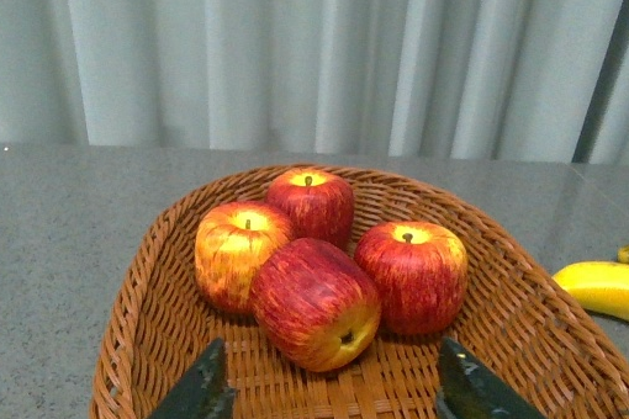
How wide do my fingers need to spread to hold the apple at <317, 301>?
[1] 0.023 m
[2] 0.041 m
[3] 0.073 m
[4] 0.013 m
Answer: 3
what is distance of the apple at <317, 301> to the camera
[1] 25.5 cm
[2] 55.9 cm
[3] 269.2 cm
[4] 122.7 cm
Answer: 1
